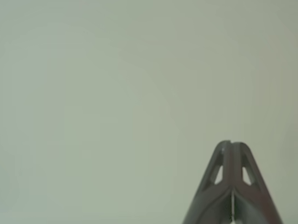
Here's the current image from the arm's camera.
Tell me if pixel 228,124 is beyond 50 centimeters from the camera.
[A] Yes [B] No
[A]

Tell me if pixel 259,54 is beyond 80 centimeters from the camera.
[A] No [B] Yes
[A]

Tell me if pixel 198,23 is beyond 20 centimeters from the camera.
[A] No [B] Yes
[B]

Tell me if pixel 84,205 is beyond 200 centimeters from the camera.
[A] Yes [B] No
[B]

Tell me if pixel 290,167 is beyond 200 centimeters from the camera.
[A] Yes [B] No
[B]

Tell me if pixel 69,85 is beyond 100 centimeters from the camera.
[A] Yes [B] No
[B]

